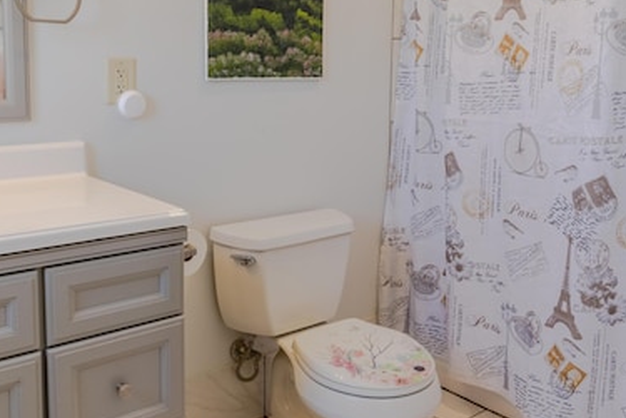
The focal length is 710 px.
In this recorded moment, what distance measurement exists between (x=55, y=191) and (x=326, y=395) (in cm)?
82

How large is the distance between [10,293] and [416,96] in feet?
5.04

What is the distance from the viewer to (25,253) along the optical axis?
1.21 m

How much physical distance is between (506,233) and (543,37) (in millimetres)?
596

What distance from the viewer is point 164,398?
145 cm

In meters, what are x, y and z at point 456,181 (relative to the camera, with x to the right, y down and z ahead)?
(0.46, -0.09, 2.27)

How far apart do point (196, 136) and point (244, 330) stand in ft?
1.93

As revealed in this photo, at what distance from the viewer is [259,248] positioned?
196 centimetres

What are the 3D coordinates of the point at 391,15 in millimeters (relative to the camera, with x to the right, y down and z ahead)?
(269, -662, 2370)

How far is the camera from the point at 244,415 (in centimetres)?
232

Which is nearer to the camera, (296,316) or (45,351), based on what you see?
(45,351)

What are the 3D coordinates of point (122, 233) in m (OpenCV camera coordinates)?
(-0.35, 0.04, 1.31)

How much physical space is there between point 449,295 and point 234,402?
0.77 meters

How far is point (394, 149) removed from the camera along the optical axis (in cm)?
247

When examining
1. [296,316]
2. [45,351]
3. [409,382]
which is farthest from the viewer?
[296,316]

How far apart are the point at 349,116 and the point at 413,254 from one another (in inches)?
21.5

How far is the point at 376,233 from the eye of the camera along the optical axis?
254 cm

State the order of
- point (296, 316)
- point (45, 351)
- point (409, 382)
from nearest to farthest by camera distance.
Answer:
point (45, 351) < point (409, 382) < point (296, 316)

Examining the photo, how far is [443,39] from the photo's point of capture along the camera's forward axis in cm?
226

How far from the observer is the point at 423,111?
7.75ft

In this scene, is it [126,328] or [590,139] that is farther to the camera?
[590,139]

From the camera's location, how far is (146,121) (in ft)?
6.17
